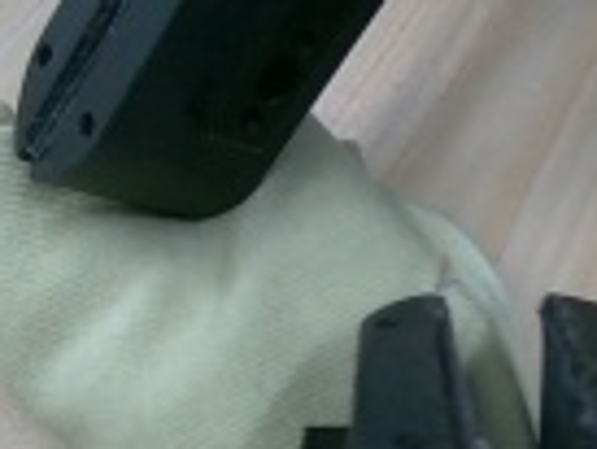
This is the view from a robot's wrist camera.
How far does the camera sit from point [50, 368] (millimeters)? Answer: In camera coordinates, point [50, 368] has a depth of 114mm.
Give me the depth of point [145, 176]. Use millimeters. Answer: From the viewpoint of this photo, point [145, 176] is 110mm away.
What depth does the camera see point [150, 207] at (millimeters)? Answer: Measured from the camera, point [150, 207] is 116mm away.
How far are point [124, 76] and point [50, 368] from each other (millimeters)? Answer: The straight-line distance between point [124, 76] and point [50, 368] is 36mm.
